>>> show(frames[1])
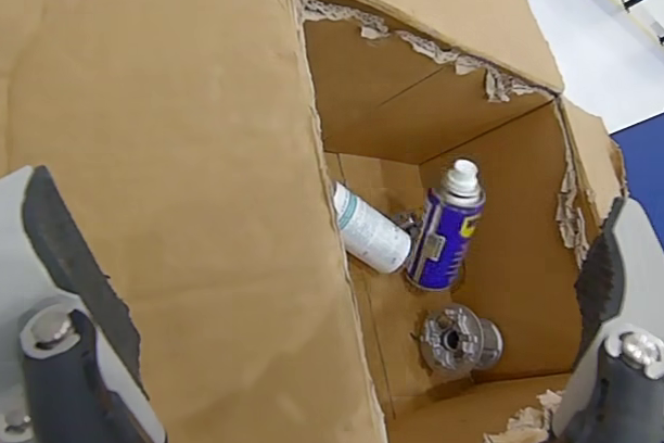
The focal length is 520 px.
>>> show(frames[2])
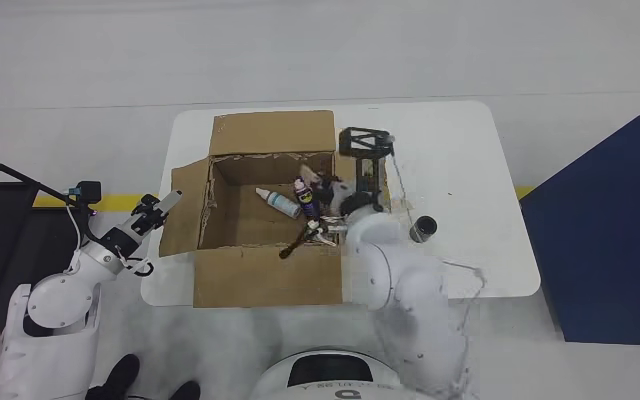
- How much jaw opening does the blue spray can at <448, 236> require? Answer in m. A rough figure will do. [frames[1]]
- 0.04 meters
